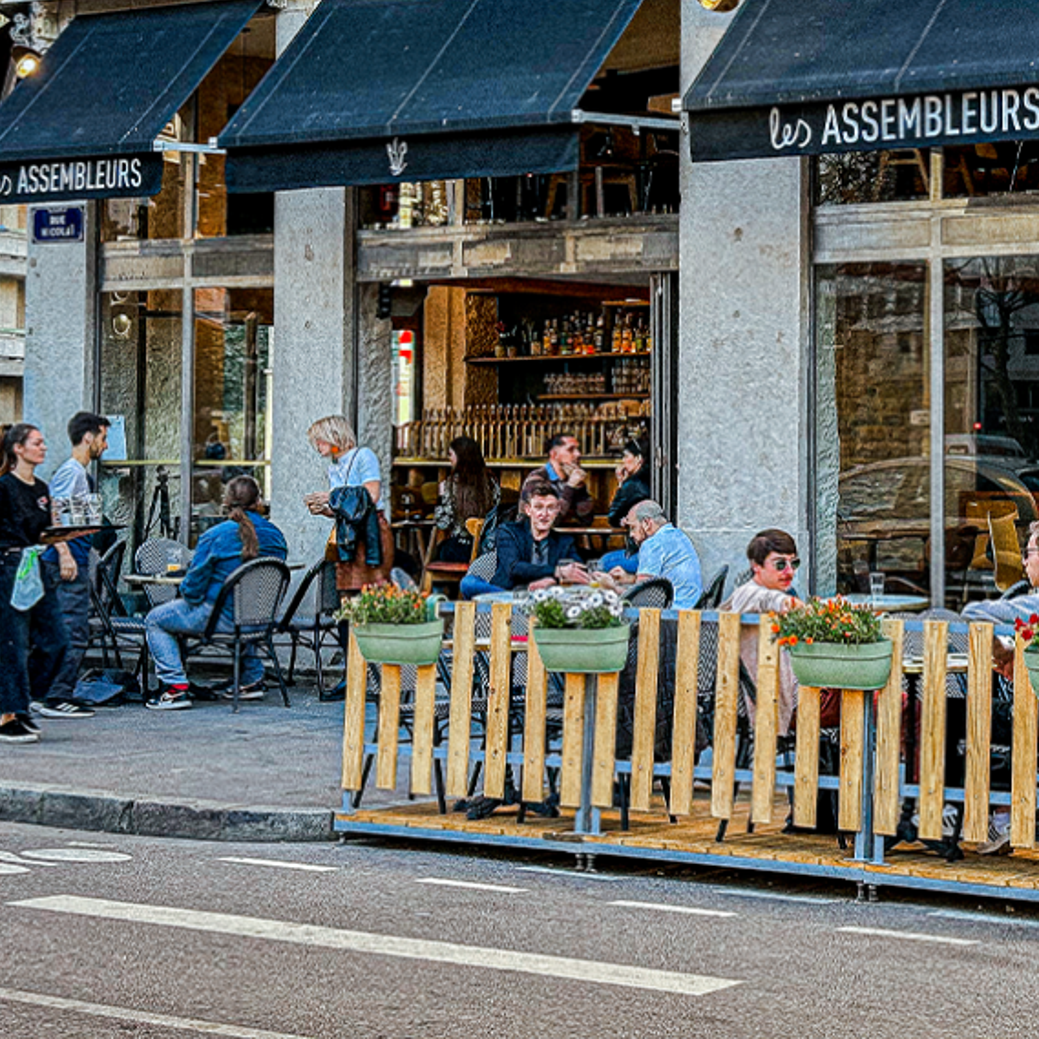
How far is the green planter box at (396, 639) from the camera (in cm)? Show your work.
Endpoints: (356, 644), (442, 640)
Actual size ≈ 36.6 cm
Apparent size = √((442 − 356)² + (644 − 640)²) = 86 px
Focal length ≈ 2460 px
Depth = focal length × actual size / apparent size = 2460 × 36.6 / 86 = 1046.9 cm
